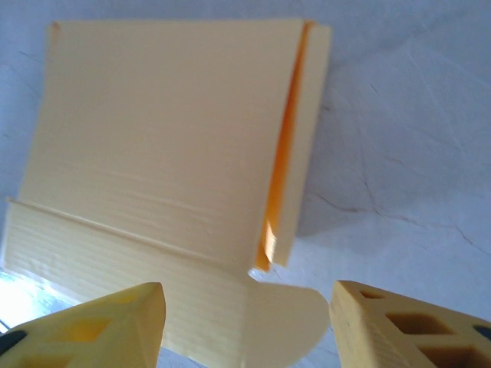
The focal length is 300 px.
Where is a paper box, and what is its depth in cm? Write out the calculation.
Location: (164, 178)
Edge pixels: (165, 346), (168, 21)
Size in pixels = sqrt((168 - 165)**2 + (346 - 21)**2) = 325 px
Real size ~ 14.3 cm
Depth = focal length * real size / size in pixels = 300 * 14.3 / 325 = 13.2 cm
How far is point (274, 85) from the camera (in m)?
0.12
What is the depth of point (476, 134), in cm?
13.3
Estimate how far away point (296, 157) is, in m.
0.12
